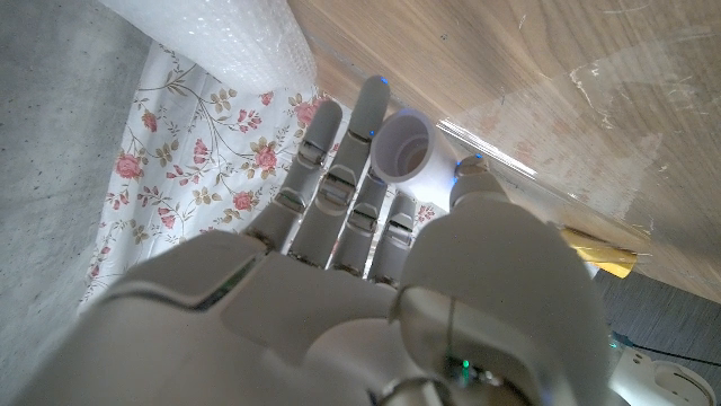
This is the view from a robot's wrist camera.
Operator: From the camera, how far is the point at (x=508, y=47), in inches? A rough figure will do. Format: JSON
Robot: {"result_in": 9}
Operator: From the camera, how far is the point at (x=656, y=301), in inches? A rough figure will do. Format: JSON
Robot: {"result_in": 60}
Operator: From the camera, how far is the point at (x=504, y=158), in inches? A rough figure will do. Format: JSON
Robot: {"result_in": 18}
Operator: From the camera, how far is the point at (x=521, y=81), in inches? A rough figure will do. Format: JSON
Robot: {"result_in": 10}
Operator: From the camera, how far is the point at (x=626, y=68), in inches? A rough figure will do. Format: JSON
Robot: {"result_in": 7}
Operator: From the camera, how far is the point at (x=150, y=96), in inches? A rough figure will do. Format: JSON
Robot: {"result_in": 23}
